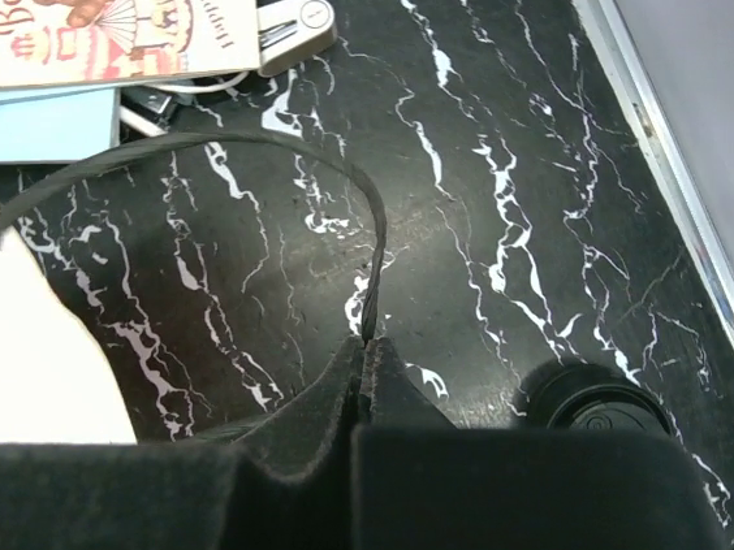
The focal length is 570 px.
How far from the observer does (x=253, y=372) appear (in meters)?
0.41

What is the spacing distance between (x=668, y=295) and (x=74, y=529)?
451 millimetres

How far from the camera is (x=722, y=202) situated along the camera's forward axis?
404mm

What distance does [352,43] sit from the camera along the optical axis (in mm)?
420

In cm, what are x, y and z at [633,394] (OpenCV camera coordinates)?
(17.4, 7.8, 35.7)

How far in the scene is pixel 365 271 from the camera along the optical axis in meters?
0.41

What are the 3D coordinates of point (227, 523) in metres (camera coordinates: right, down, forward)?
(-0.009, 0.015, 0.035)

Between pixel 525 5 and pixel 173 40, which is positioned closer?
pixel 173 40

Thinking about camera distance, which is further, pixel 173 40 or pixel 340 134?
pixel 340 134

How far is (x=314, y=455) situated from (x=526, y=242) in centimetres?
36.6

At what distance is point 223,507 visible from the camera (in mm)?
34

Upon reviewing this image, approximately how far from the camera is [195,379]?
413 mm

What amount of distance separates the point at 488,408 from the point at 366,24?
29.9cm

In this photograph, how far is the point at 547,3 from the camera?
0.42m

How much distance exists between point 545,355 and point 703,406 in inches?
4.99

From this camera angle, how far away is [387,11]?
0.42m

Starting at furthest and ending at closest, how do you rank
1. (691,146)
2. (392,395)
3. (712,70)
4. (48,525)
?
(691,146) → (712,70) → (392,395) → (48,525)

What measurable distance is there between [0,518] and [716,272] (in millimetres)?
476

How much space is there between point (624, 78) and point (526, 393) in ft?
0.82

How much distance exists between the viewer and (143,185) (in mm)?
418

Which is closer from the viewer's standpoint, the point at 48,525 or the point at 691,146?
the point at 48,525

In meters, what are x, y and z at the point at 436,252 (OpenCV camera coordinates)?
(0.052, -0.016, 0.414)

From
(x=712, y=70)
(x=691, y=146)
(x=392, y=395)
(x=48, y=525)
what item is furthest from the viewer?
(x=691, y=146)
